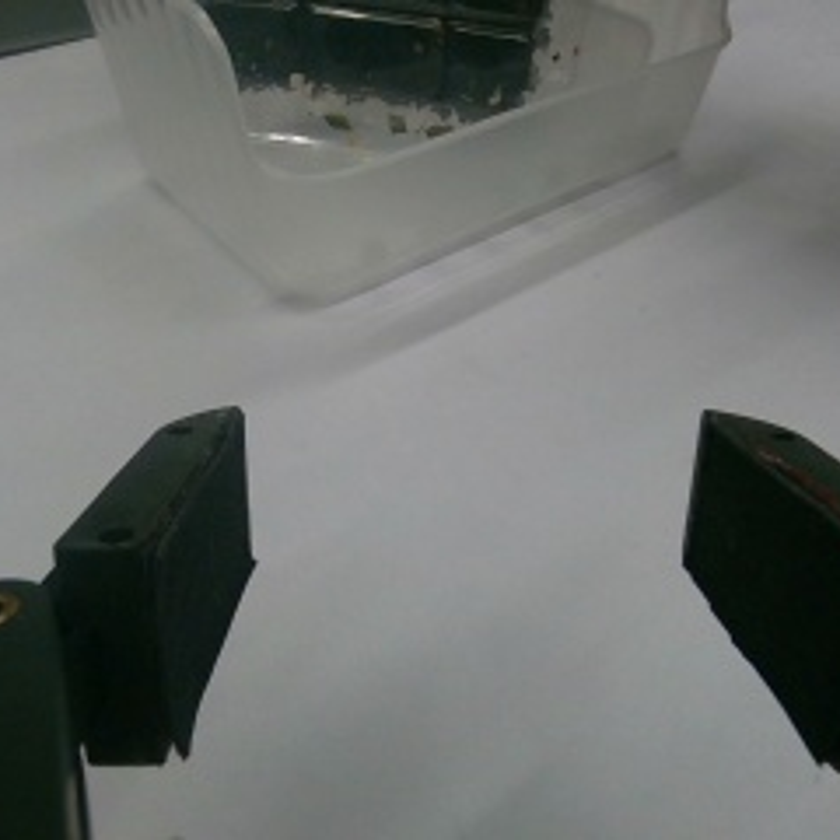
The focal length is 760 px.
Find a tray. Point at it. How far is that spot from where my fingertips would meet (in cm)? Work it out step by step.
Where the fingertips would meet: pixel (460, 471), depth ≈ 11.4 cm
Tray: pixel (355, 194), depth ≈ 23.0 cm
Forward = object depth - fingertip depth = 23.0 - 11.4 = 11.6 cm
Right of the fingertips ≈ -2.2 cm
Down from the fingertips ≈ -7.6 cm
Total distance = √(forward² + right² + down²) = √(11.6² + (-2.2)² + (-7.6)²) = 14.0 cm
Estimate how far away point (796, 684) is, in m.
0.080
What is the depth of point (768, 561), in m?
0.084
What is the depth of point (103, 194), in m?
0.307
